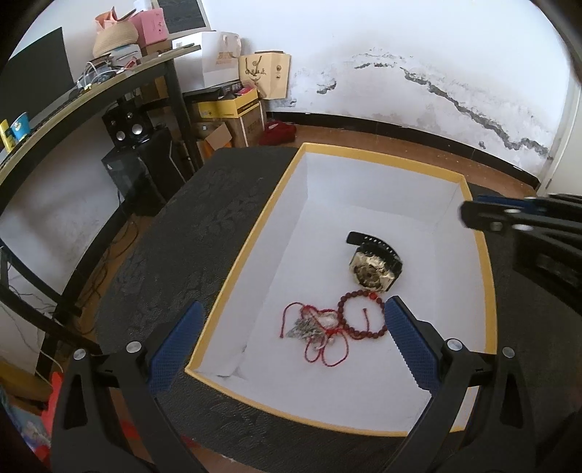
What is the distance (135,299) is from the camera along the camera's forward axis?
284 mm

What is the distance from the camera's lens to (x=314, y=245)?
0.323 meters

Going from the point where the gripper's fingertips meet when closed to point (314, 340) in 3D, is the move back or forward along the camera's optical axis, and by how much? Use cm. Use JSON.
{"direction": "forward", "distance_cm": 10.9}

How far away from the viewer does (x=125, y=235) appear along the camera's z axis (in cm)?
99.7

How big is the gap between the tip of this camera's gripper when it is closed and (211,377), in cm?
10.3

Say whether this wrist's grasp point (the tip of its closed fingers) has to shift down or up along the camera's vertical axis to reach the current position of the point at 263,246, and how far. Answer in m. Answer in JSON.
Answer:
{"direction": "up", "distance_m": 0.023}

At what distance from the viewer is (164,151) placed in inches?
32.94

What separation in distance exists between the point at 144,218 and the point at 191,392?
1150 mm

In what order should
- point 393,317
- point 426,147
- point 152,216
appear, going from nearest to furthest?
point 393,317, point 152,216, point 426,147

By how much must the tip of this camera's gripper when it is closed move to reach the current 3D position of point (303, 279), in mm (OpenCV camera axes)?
(16, 23, 161)

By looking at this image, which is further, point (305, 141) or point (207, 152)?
point (305, 141)

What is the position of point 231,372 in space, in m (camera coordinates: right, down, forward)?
(-0.066, 0.148, 0.203)

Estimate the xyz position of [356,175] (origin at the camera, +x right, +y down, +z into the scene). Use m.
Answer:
(0.097, -0.090, 0.317)

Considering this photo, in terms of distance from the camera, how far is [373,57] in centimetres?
101.4

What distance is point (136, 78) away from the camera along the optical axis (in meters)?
0.434

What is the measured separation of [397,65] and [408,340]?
1.583m

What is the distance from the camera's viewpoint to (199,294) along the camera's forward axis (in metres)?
0.288

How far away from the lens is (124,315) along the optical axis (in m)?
0.265

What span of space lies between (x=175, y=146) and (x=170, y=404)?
1.030m

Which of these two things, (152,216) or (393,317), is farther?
(152,216)

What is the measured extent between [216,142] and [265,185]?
2.613 ft

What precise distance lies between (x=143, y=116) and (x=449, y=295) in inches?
44.89

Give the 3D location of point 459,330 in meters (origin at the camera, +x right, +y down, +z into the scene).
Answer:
(0.191, 0.108, 0.184)

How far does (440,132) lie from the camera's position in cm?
122.4

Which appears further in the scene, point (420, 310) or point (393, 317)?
point (420, 310)

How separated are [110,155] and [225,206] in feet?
2.928

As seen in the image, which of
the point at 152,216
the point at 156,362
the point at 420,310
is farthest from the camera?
the point at 152,216
